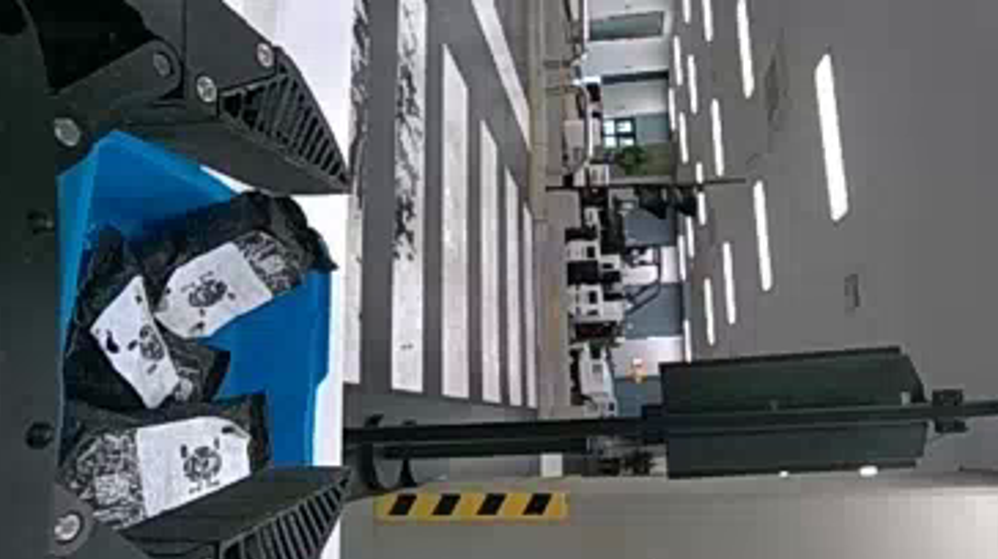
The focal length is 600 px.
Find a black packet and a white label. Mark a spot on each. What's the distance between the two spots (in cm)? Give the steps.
Black packet: pixel (231, 256), depth ≈ 38.8 cm
White label: pixel (127, 332), depth ≈ 33.3 cm
Offset in the image plane ≈ 5.8 cm
Depth offset = 38.8 − 33.3 = 5.5 cm
Total distance = √(offset in the image plane² + depth offset²) = √(5.8² + 5.5²) = 8.0 cm
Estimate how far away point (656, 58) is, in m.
7.525
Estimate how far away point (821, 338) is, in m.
4.989
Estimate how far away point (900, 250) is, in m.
3.521
